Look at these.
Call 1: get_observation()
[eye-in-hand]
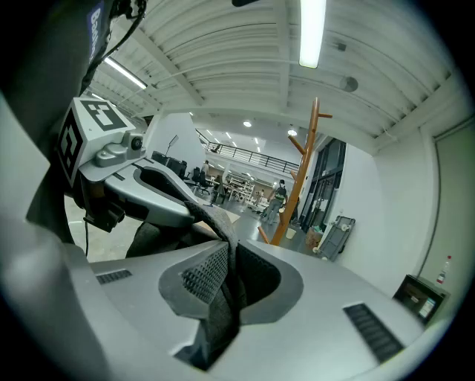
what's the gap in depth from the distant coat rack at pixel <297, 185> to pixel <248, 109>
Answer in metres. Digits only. 1.6
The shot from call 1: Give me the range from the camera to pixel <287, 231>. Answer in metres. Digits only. 3.1
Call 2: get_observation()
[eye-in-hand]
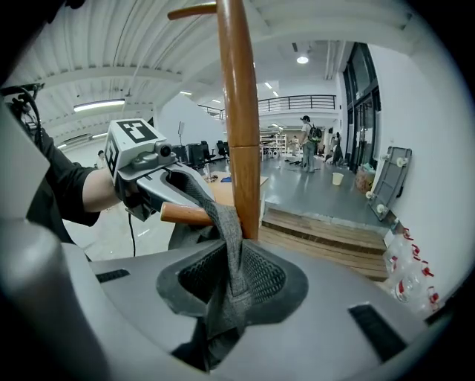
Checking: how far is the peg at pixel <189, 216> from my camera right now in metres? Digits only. 0.1
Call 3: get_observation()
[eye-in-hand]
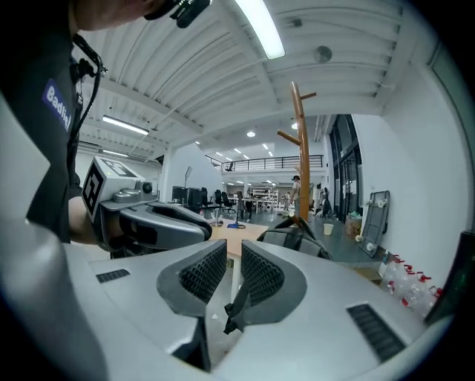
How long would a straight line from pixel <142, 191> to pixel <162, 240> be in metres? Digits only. 0.1
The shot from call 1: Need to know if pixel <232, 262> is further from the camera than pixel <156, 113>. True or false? false
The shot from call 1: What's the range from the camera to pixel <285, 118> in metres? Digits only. 1.8
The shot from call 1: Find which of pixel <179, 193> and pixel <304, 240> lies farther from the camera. pixel <304, 240>
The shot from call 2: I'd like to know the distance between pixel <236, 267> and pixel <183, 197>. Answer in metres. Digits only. 0.1
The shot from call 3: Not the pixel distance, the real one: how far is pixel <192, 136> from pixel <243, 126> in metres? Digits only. 1.6
